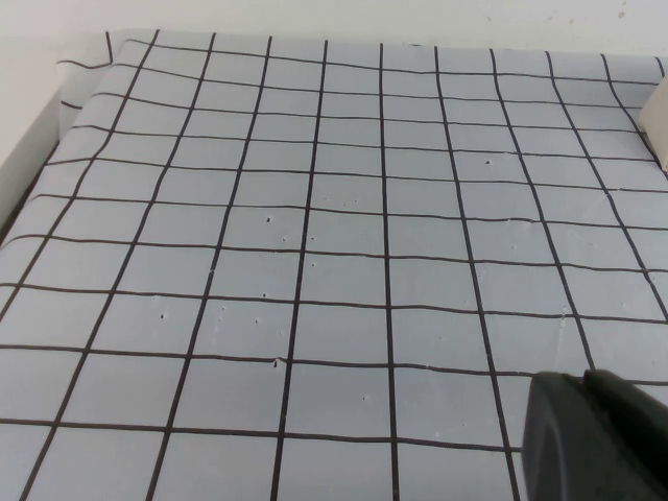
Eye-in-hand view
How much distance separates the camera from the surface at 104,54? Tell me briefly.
The surface at 104,54 sits 54.7cm from the camera.
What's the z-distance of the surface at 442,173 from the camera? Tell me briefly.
Along the camera's viewing axis, the surface at 442,173 is 43.0cm out.
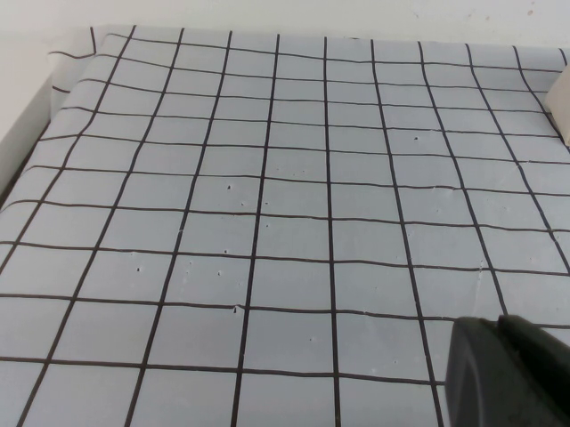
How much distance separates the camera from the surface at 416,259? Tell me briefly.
The surface at 416,259 sits 33.9cm from the camera.
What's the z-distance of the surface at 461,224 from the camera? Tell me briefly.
Along the camera's viewing axis, the surface at 461,224 is 36.4cm out.
